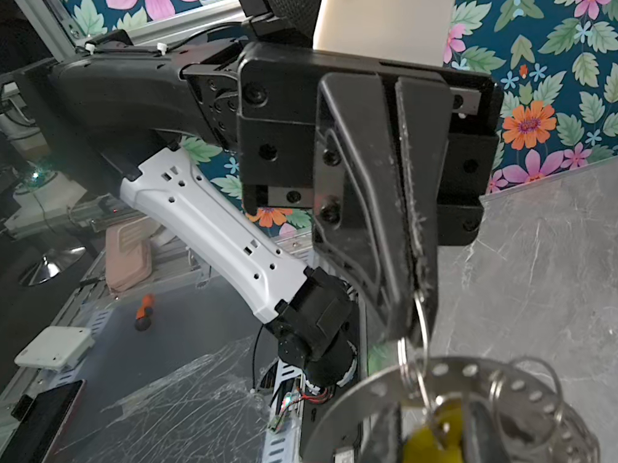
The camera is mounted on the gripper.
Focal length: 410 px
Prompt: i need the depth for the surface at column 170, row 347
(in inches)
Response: 29.2 inches

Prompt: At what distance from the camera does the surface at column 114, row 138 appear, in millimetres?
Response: 446 millimetres

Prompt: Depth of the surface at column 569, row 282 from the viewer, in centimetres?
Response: 50.2 centimetres

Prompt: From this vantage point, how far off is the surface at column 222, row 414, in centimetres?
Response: 60.5 centimetres

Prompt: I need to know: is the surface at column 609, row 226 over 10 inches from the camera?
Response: Yes

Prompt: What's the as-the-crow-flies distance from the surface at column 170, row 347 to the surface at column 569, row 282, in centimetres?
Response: 60.1 centimetres

